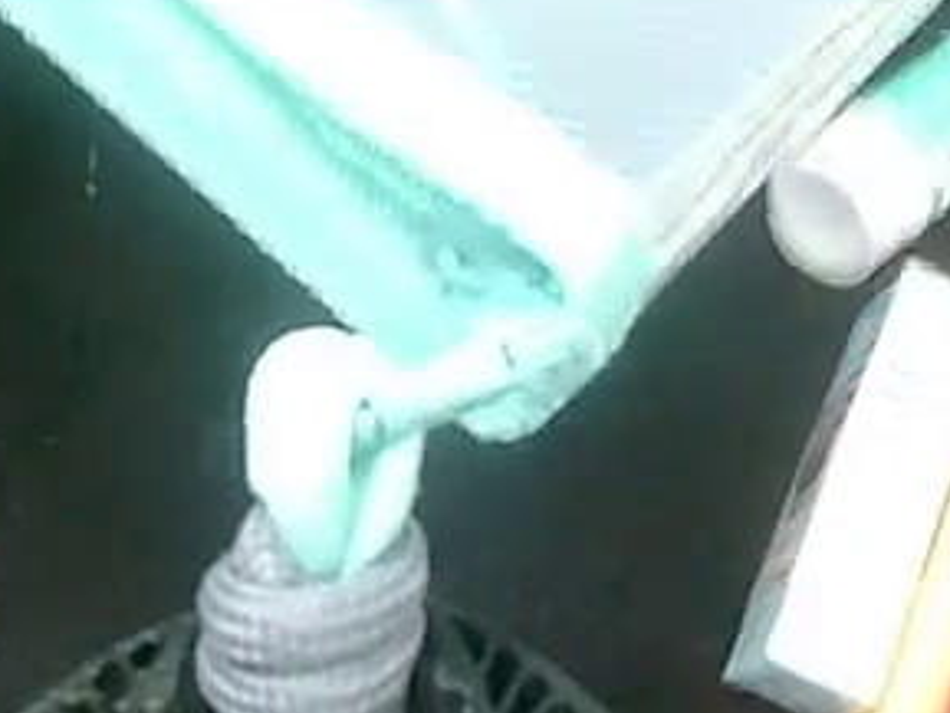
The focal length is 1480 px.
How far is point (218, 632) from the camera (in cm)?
12.2
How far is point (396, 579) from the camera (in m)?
0.125
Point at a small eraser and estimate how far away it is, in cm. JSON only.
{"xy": [862, 494], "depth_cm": 19.5}
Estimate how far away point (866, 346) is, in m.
0.204
